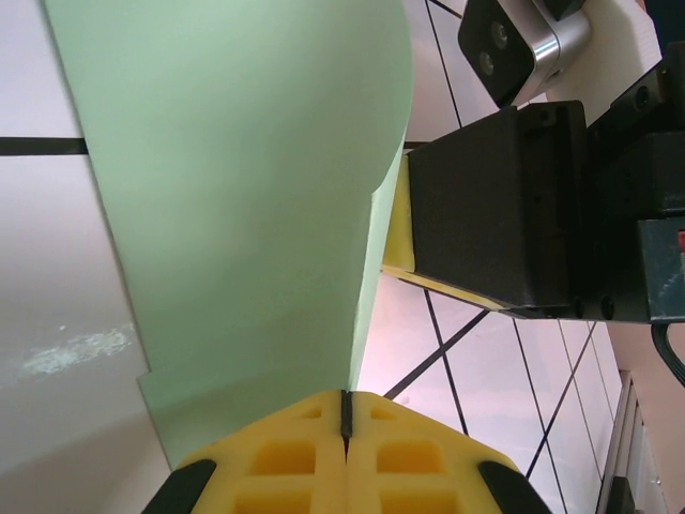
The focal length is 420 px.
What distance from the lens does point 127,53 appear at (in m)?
0.106

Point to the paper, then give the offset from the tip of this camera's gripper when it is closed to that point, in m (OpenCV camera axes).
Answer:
[246,214], offset (-0.026, -0.046, 0.016)

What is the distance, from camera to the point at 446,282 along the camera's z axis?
121 mm

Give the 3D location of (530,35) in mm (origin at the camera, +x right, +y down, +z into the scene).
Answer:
(64, -76, 142)

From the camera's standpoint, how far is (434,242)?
0.401 feet

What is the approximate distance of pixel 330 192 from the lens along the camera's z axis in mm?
110

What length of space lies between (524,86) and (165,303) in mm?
144

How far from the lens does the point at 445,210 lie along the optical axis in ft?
0.402

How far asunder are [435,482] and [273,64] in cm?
10.4

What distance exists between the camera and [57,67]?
96mm

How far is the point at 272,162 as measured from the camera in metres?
0.111

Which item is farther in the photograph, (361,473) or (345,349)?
(345,349)

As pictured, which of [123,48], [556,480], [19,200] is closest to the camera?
[19,200]

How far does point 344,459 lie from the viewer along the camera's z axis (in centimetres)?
6.4

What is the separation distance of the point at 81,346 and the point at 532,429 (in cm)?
26.6

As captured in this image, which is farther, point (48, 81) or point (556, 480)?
point (556, 480)

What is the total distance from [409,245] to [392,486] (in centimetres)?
7.6

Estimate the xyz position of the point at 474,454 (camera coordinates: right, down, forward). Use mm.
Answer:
(21, 30, 65)
